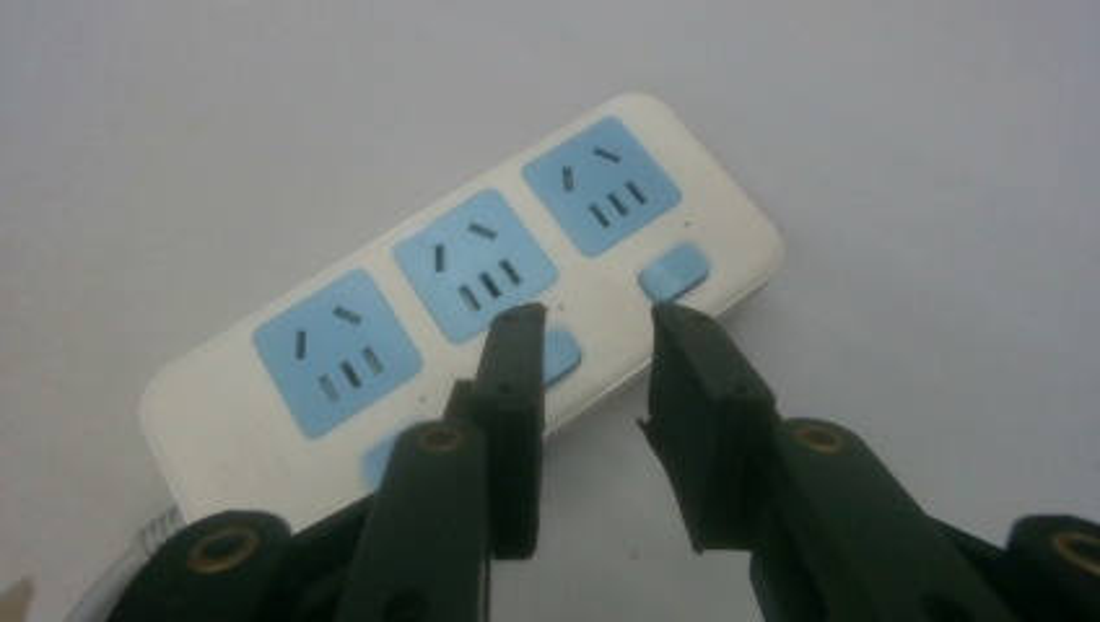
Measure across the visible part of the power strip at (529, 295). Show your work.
Actual span ≈ 16.5 cm
Edge pixels: (179, 507), (728, 176)
Span in pixels = √((728 − 179)² + (507 − 176)²) = 641 px
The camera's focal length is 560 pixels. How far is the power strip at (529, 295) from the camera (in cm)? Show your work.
Depth = focal length × actual span / span in pixels = 560 × 16.5 / 641 = 14.4 cm
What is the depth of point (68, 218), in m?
0.188
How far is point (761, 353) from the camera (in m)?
0.175
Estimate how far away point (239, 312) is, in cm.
17.8
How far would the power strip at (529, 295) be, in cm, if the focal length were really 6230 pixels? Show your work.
Depth = focal length × actual span / span in pixels = 6230 × 16.5 / 641 = 160.4 cm
